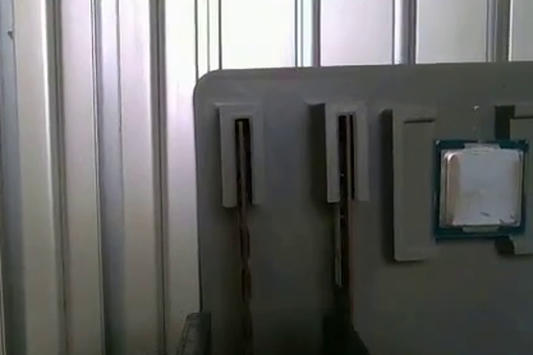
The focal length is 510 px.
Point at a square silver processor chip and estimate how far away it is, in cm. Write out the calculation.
Location: (482, 174)
Edges: (480, 230), (482, 145)
Size in the image = √((482 - 480)² + (230 - 145)²) = 85 px
Real size ≈ 3.2 cm
Depth = focal length × real size / size in the image = 510 × 3.2 / 85 = 19.2 cm
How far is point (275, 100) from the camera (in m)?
0.192
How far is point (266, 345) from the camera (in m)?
0.200
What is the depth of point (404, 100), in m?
0.194
